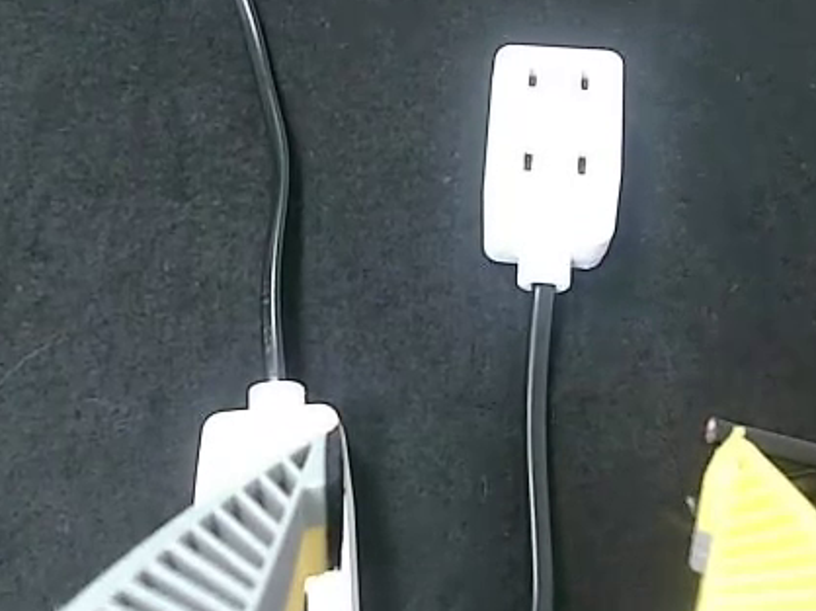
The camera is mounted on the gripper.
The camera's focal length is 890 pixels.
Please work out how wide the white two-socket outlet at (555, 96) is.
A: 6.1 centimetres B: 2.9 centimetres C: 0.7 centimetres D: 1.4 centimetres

B

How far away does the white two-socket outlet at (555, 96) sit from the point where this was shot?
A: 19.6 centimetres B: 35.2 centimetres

A

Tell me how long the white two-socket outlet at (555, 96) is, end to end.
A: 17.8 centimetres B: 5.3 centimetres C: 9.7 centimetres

B

